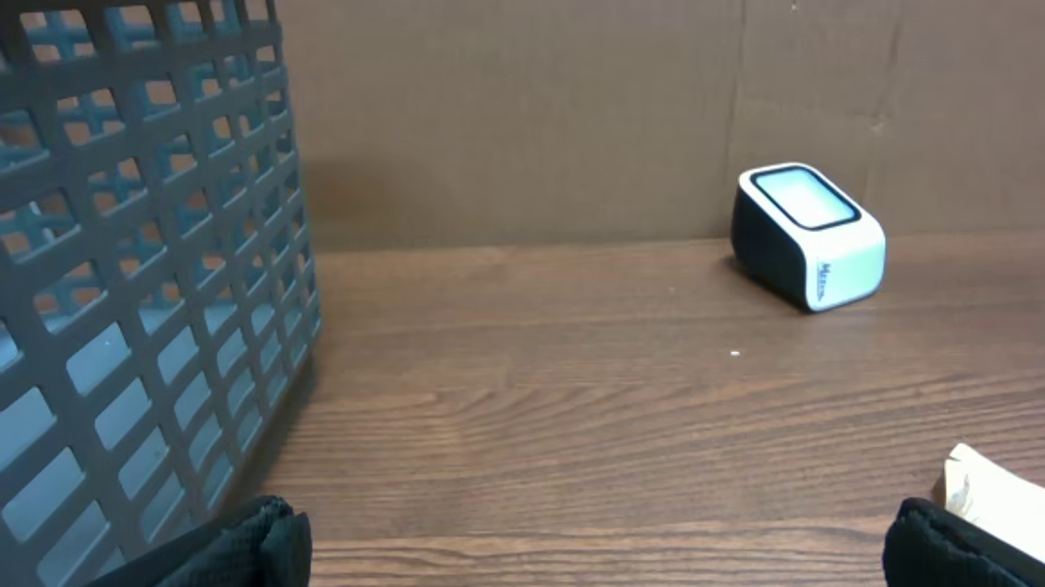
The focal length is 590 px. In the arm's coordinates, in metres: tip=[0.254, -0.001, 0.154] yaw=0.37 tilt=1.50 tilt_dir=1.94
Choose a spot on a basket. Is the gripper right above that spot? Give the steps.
Basket: pixel (146, 352)
Spot straight below the gripper: below the picture
Gap right in the picture ≈ -0.154 m
Gap up in the picture ≈ 0.107 m
Picture right, in the arm's axes = (cos(yaw), sin(yaw)) = (cos(0.37), sin(0.37)) = (0.932, 0.362)
Picture up, in the arm's axes = (-sin(yaw), cos(yaw)) = (-0.362, 0.932)
Move = gap right × picture right + gap up × picture up = -0.154 × (0.932, 0.362) + 0.107 × (-0.362, 0.932) = (-0.182, 0.044) m
Target = tip + move = (0.254, -0.001) + (-0.182, 0.044) = (0.072, 0.043) m
Length of the move = √((-0.182)² + 0.044²) = 0.187 m
Lined up (within 0.02 m)? 0.187 ≥ 0.02, so no
